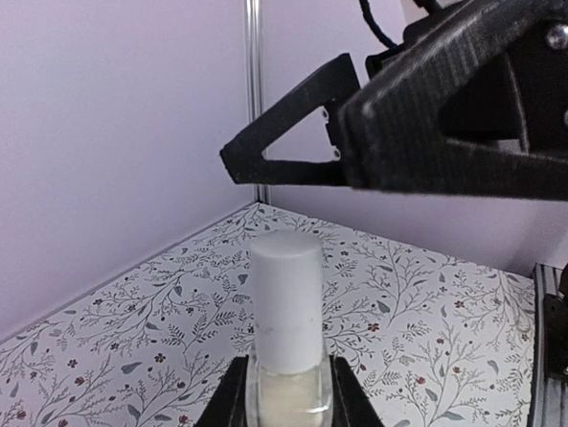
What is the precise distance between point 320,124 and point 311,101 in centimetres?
63.9

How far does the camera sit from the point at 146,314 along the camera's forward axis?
1.610 feet

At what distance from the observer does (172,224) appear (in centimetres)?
70.5

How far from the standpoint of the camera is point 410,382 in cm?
36.0

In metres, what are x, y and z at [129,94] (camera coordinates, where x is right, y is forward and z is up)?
(-0.294, 0.547, 0.224)

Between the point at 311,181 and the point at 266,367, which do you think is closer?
the point at 266,367

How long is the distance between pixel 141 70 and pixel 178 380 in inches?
21.39

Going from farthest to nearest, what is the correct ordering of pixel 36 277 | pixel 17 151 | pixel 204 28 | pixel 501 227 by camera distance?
1. pixel 204 28
2. pixel 501 227
3. pixel 36 277
4. pixel 17 151

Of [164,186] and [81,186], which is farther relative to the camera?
[164,186]

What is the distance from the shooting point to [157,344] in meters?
0.433

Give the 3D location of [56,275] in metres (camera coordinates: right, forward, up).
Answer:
(-0.419, 0.494, -0.117)

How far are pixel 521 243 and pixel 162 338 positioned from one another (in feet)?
2.292

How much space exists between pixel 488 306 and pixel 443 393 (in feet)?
0.683

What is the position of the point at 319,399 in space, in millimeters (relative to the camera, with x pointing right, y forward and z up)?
(8, 69, -44)

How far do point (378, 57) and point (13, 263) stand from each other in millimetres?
603

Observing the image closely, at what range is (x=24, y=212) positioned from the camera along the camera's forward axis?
429mm

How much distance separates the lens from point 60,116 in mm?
448

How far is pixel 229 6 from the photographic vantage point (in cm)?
67.3

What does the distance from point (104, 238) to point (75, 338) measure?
20.9 centimetres

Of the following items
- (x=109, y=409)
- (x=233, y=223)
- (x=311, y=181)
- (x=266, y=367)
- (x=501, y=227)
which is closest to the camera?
(x=266, y=367)

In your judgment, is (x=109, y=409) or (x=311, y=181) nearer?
(x=311, y=181)

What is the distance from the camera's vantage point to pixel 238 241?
0.701m

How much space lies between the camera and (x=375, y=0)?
0.553 metres
